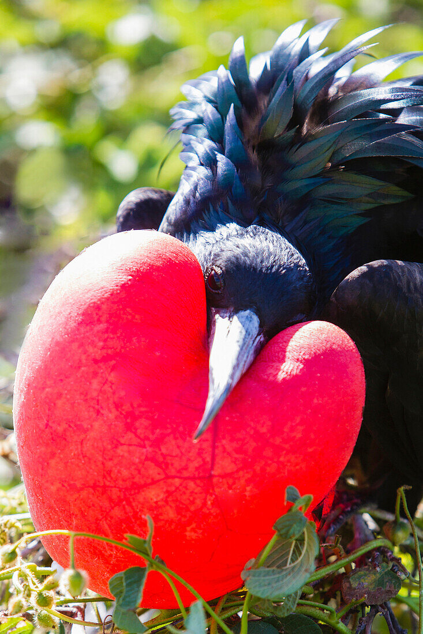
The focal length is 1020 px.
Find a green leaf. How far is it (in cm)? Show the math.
Location: (284, 566)
Endpoints: (254, 595), (317, 537)
Size in the image = √((317 − 254)² + (595 − 537)²) = 86 px
Physical size ≈ 4.3 cm
Depth = focal length × physical size / size in the image = 1020 × 4.3 / 86 = 51.0 cm
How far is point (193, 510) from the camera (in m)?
0.526
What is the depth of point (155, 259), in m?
0.561
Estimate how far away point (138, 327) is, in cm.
54.3
